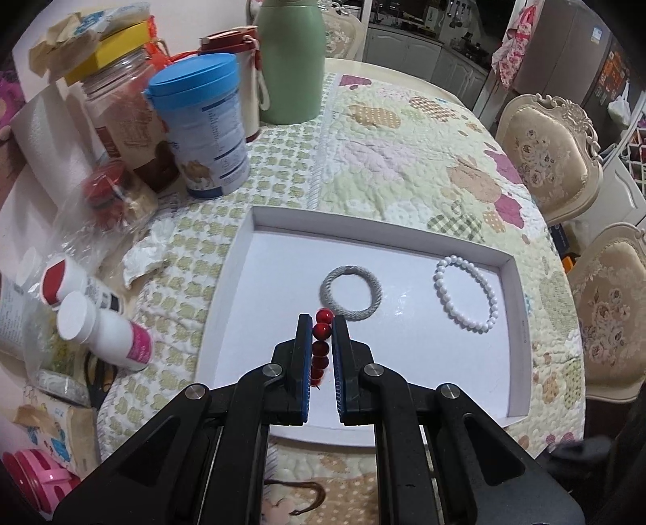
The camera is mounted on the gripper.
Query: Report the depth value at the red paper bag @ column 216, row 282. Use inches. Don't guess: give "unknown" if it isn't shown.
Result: unknown
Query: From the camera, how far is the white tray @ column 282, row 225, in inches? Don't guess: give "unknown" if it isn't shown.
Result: 11.0
